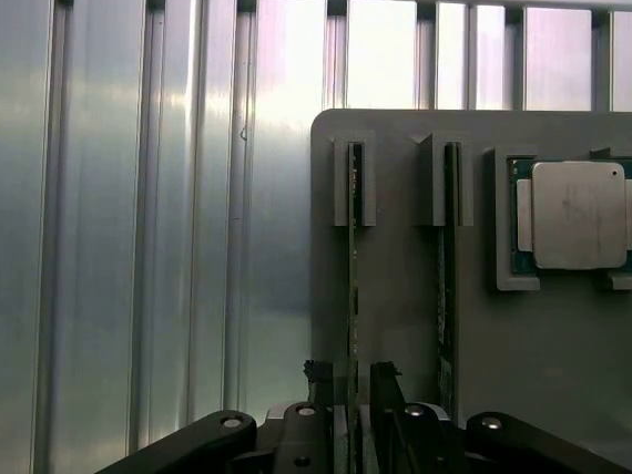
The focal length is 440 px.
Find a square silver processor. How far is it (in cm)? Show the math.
Pixel: (576, 214)
Edge pixels: (578, 160), (580, 269)
Size in pixels = √((580 - 578)² + (269 - 160)²) = 109 px
True size ≈ 4.3 cm
Distance from the camera = focal length · true size / size in pixels = 440 · 4.3 / 109 = 17.4 cm
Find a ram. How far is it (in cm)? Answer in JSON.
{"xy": [354, 264], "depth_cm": 16.2}
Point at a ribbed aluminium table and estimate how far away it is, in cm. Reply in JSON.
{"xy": [144, 220], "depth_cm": 18.8}
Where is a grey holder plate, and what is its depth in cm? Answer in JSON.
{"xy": [404, 220], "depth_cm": 18.2}
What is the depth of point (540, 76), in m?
0.193
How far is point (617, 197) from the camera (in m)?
0.171
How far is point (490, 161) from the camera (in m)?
0.179
